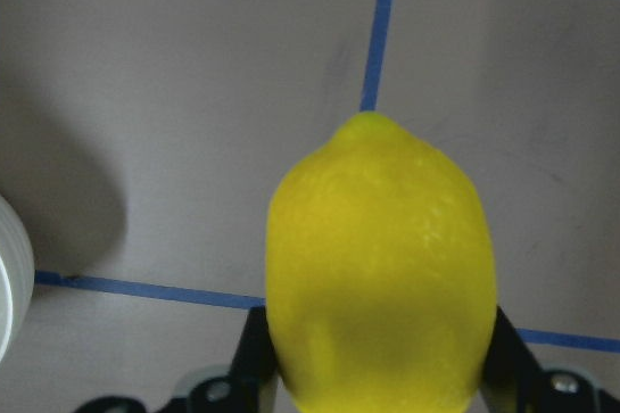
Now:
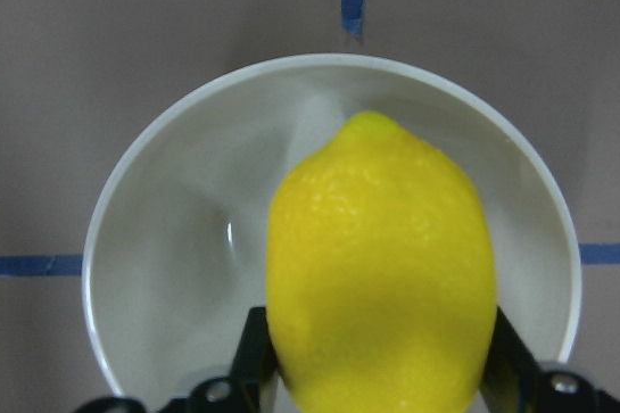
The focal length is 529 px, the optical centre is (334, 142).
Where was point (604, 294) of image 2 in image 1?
[136, 315]
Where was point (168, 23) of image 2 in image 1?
out of view
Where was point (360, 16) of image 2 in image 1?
out of view
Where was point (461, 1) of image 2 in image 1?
[44, 120]
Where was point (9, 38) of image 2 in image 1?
out of view
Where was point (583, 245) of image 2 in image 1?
[122, 282]
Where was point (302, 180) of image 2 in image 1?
moved
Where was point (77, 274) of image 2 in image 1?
out of view
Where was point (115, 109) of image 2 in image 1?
out of view
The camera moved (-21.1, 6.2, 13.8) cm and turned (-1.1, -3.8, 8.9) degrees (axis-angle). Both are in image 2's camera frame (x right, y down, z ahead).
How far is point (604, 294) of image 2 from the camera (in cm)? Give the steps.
Match in image 1: (136, 315)
Lens distortion: small
Corrected for the turn = (136, 315) rotated by (1.1, 3.8, -8.9) degrees = (203, 326)
Shift in x = 203 - 604 = -401 px
Pixels from centre = 203 - 334 = -131 px
Depth = (focal length * move right - pixels from centre * move ahead) / shift = (529 * (-21.1) - (-131) * 13.8) / (-401) = (-11161.9 - (-1807.8)) / (-401) = -9354.1 / (-401) = 23.3 cm
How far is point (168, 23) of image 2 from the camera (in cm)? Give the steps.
Match in image 1: out of view, so can't triangulate
Depth by eye: about 21.3 cm
